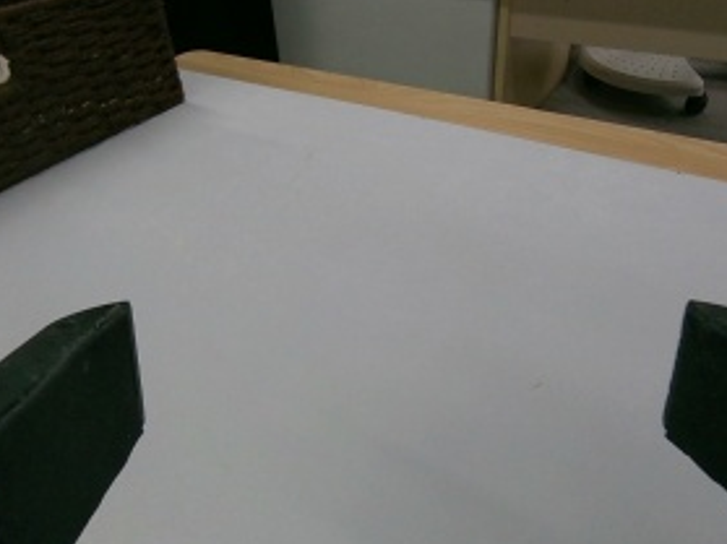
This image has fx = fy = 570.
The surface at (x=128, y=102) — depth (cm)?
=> About 50.4 centimetres.
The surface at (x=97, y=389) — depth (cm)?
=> About 7.8 centimetres.
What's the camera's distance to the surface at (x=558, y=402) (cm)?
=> About 25.1 centimetres.
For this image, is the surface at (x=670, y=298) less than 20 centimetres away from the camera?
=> No.
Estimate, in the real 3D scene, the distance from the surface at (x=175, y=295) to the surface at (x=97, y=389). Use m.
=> About 0.262 metres.
